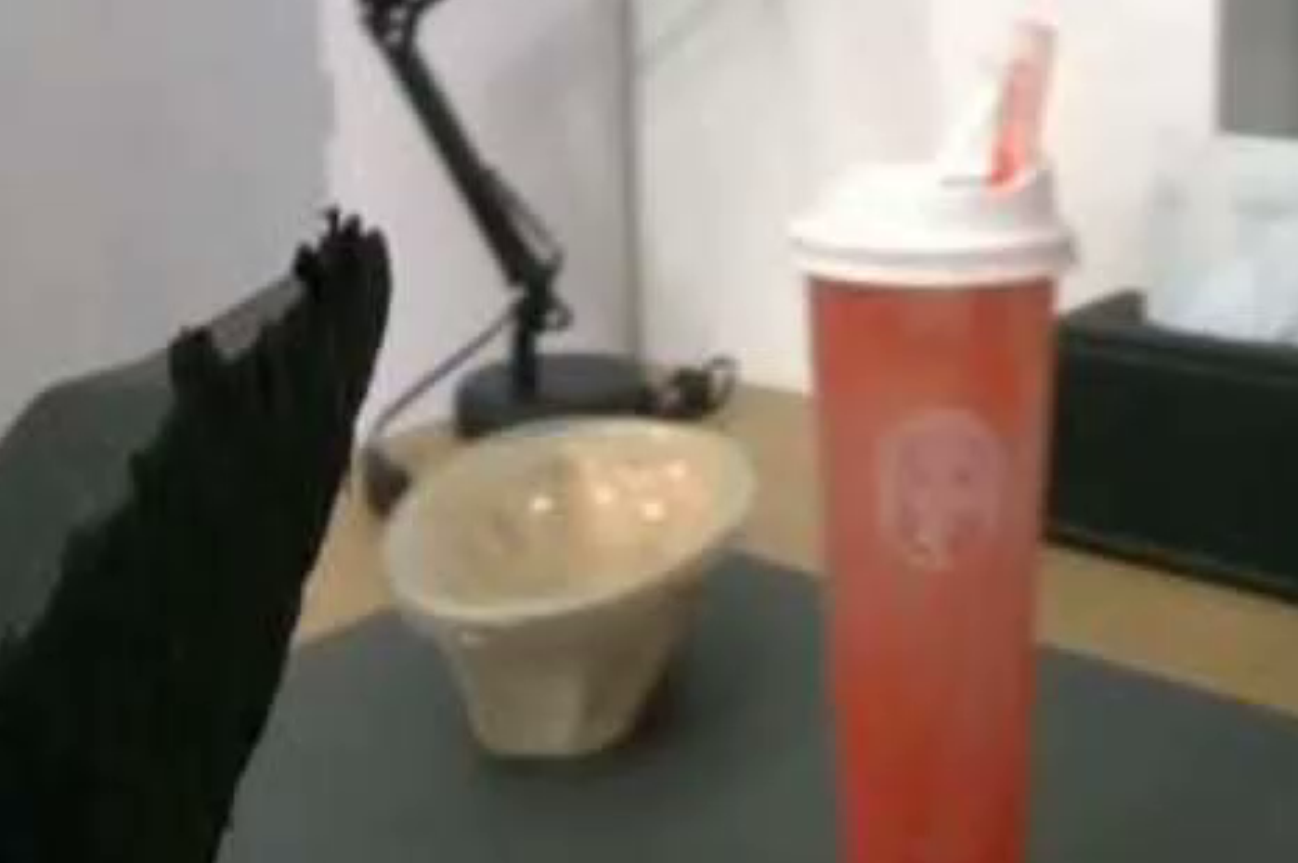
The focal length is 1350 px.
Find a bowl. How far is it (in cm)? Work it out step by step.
Location: (552, 549)
Edges: (410, 491), (685, 633)
Span in the image = √((685 − 410)² + (633 − 491)²) = 309 px
True span ≈ 13.5 cm
Distance = focal length × true span / span in the image = 1350 × 13.5 / 309 = 59.0 cm
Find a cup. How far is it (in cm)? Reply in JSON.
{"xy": [934, 271], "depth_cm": 38.2}
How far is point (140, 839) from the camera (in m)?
0.083
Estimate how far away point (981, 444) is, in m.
0.391
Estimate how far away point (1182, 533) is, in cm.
71.7
